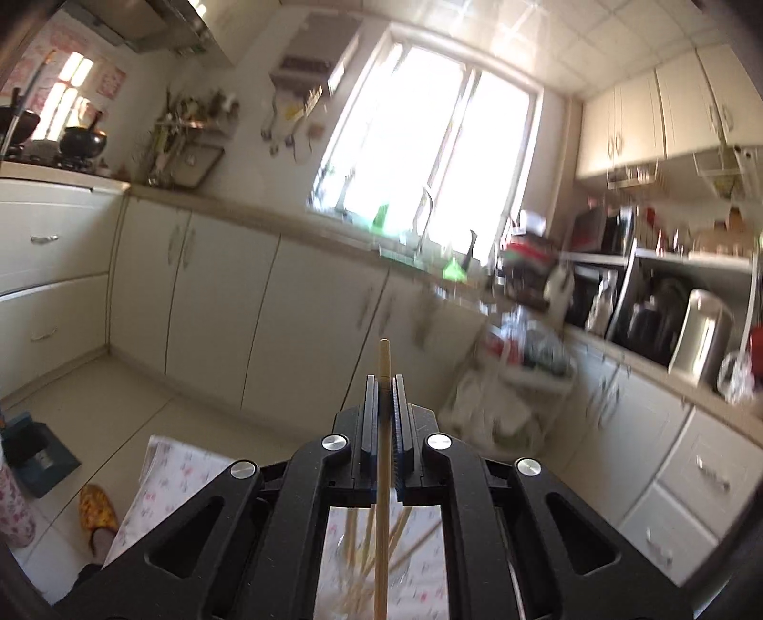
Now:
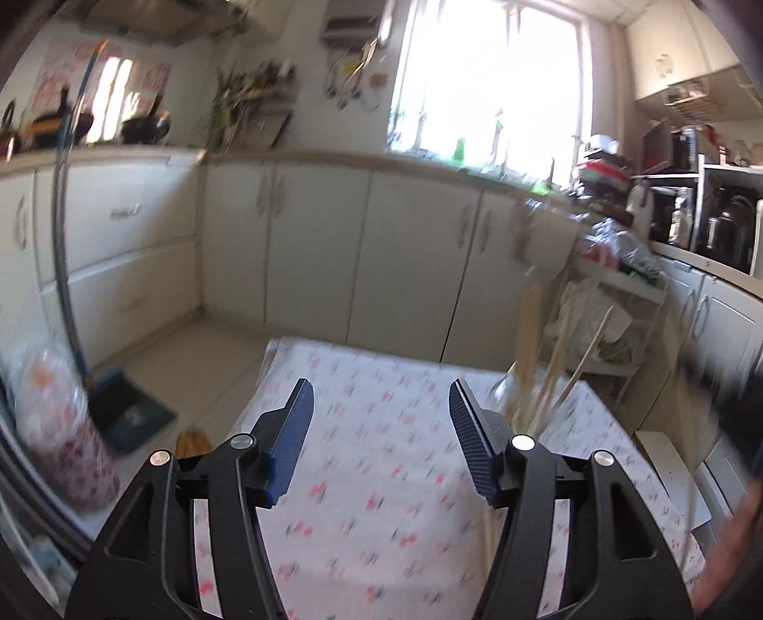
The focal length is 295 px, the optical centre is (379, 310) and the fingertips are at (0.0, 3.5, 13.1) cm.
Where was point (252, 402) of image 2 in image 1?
[134, 505]
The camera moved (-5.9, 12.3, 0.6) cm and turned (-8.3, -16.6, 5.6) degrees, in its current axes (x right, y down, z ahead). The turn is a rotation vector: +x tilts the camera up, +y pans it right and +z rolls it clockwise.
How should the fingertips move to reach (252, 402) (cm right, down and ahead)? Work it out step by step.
Same point in image 1: (134, 505)
Lens distortion: too large to triangulate
Depth by eye ≈ 29.7 cm
Right of the camera ≈ -14.3 cm
Down from the camera ≈ 10.3 cm
From the fingertips = (right, down, depth) − fingertips = (-14.3, 10.3, 29.7) − (0.0, 3.5, 13.1) = (-14.3, 6.8, 16.6) cm
Would the fingertips close on that exact spot? no
